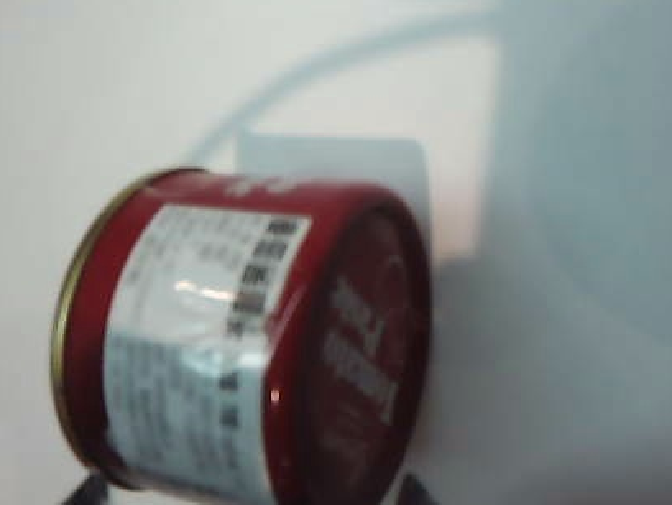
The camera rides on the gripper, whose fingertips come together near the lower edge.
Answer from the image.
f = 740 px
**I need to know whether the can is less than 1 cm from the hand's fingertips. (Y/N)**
N

